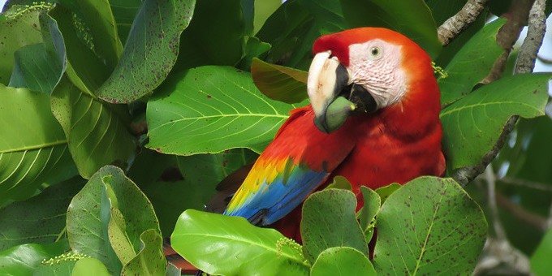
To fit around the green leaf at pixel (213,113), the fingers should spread 0.1 meters.
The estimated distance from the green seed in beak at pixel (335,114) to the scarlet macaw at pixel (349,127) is 0.1 meters.
